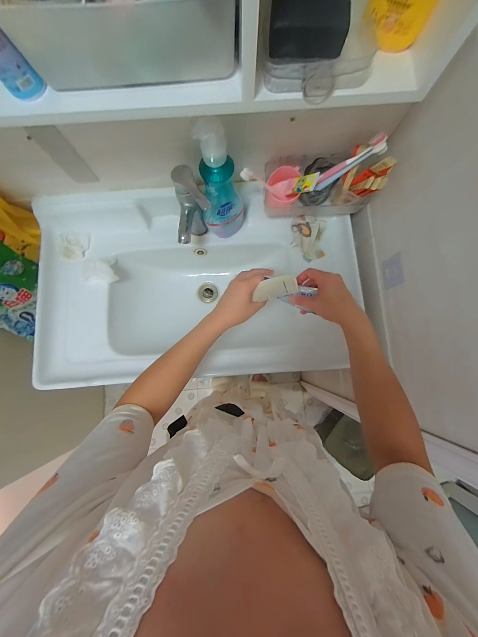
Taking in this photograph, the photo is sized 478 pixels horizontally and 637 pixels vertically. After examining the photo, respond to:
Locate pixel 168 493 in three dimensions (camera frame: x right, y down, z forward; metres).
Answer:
(-0.063, 0.157, 0.217)

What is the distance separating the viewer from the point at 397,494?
292 millimetres

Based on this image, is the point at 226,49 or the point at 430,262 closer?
the point at 226,49

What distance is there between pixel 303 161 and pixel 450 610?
691 mm

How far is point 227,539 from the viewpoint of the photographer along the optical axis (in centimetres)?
20.2

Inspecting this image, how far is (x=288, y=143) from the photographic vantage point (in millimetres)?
521

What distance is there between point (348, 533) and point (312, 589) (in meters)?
0.061

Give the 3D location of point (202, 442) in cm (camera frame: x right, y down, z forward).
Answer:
(-4.3, 14.7, 28.6)

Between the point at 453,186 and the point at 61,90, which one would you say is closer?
the point at 61,90

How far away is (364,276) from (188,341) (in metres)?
0.506

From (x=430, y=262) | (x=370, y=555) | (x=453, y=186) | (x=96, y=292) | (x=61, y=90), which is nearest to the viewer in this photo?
(x=370, y=555)

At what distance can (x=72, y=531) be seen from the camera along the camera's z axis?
7.58 inches

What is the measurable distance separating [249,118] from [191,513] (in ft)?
2.037

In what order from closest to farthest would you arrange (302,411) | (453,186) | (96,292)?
1. (453,186)
2. (96,292)
3. (302,411)

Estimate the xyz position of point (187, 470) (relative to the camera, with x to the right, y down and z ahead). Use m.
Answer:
(-0.054, 0.159, 0.254)

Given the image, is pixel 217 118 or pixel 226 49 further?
pixel 217 118

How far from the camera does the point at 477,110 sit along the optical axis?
12.92 inches

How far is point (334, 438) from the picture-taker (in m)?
1.093

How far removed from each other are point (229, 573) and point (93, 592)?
91 mm

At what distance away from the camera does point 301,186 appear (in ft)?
1.704

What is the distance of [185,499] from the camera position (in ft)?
0.732

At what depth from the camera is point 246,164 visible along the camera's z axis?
1.766 feet

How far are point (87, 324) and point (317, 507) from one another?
63.1 cm
